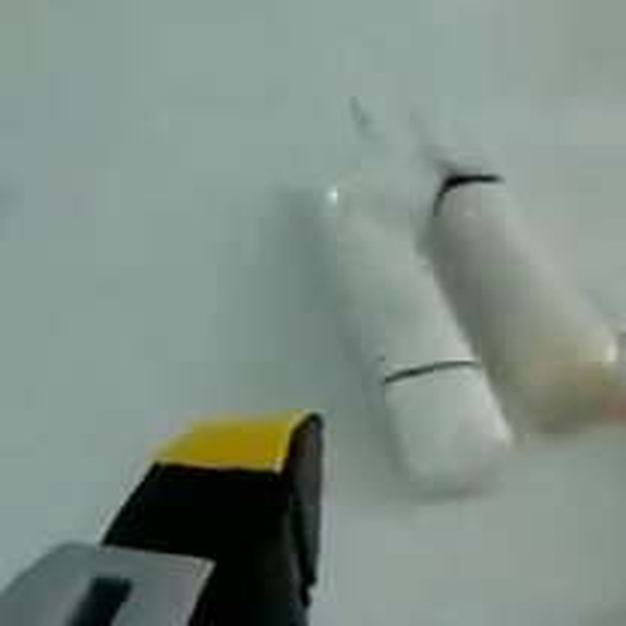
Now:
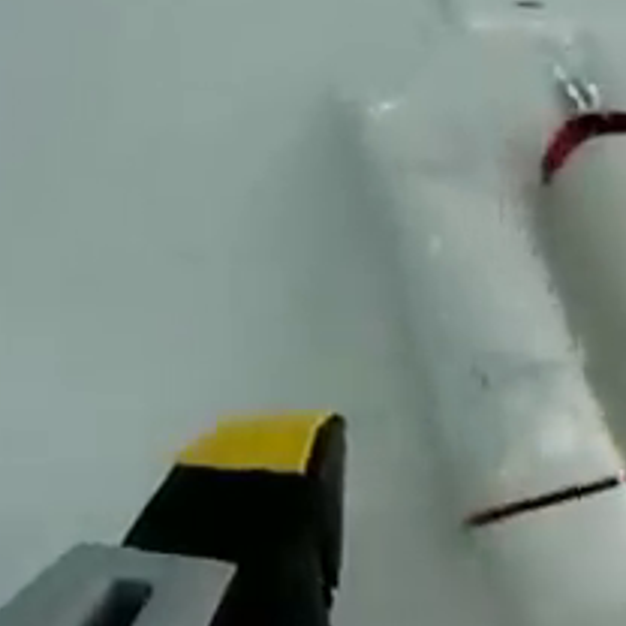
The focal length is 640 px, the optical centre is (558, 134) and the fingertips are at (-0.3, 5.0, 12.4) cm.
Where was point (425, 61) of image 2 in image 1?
[360, 166]
